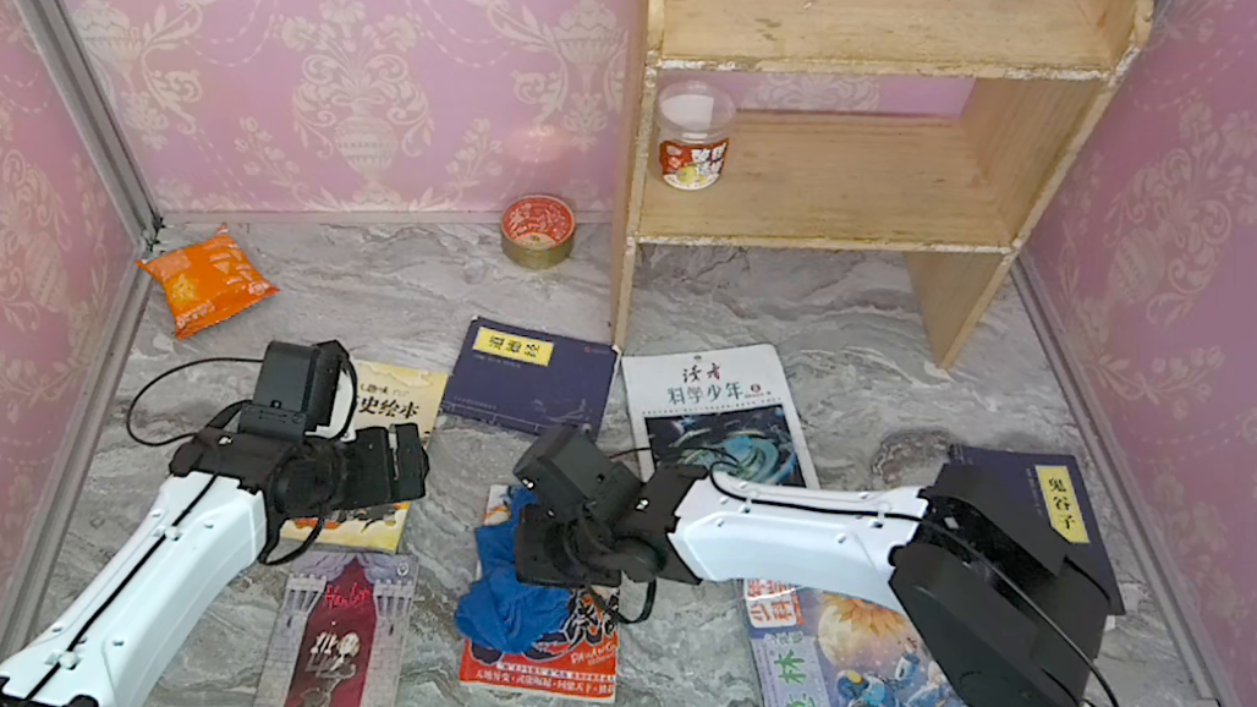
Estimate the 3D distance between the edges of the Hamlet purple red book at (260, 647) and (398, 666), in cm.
13.4
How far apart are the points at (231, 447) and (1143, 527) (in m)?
0.960
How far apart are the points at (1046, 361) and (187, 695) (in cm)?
101.4
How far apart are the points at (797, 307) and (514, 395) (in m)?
0.381
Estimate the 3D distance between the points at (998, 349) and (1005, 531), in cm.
67.1
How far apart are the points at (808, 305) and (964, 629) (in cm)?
70.3
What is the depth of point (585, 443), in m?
0.718
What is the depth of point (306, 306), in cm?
114.5
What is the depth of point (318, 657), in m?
0.857
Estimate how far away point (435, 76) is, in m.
1.097
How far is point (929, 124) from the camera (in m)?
1.040
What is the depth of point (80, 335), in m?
1.123
